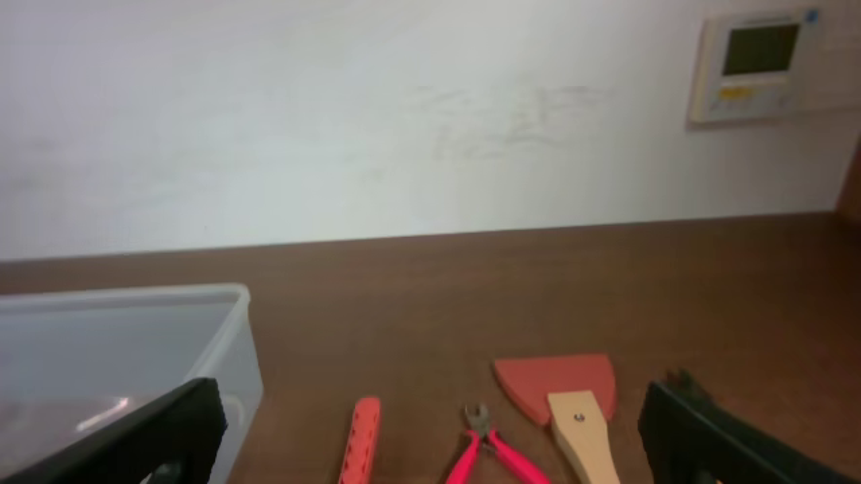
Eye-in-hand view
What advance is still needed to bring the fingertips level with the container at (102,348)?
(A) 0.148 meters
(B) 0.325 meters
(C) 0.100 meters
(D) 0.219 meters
(D) 0.219 meters
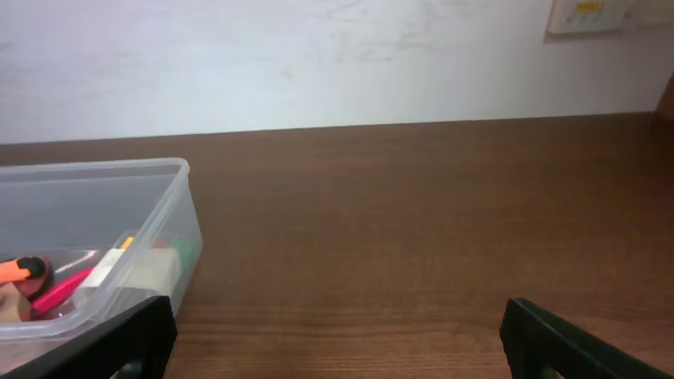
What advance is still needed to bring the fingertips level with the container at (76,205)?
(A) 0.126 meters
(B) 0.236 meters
(B) 0.236 meters
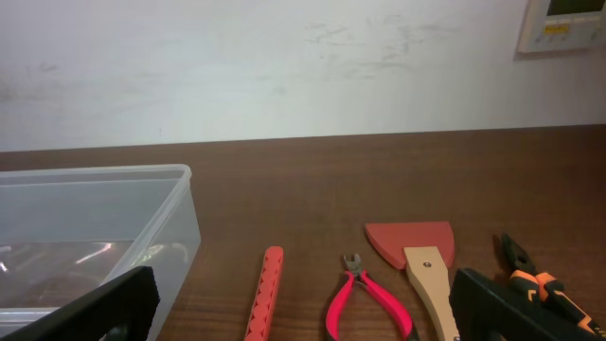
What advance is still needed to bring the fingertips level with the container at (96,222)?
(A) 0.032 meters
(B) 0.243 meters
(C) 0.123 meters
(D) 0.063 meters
(B) 0.243 meters
